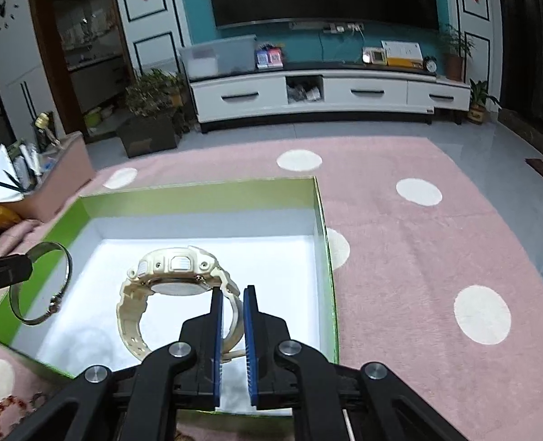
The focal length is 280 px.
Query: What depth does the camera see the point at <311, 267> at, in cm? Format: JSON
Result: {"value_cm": 26.4}
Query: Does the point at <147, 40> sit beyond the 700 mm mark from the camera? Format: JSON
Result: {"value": true}
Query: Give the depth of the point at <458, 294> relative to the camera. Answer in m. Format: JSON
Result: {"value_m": 0.219}
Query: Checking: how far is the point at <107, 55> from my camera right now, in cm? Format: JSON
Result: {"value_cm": 277.0}
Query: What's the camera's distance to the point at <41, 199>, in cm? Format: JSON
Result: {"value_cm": 35.4}
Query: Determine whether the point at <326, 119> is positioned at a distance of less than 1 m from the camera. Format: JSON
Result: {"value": false}
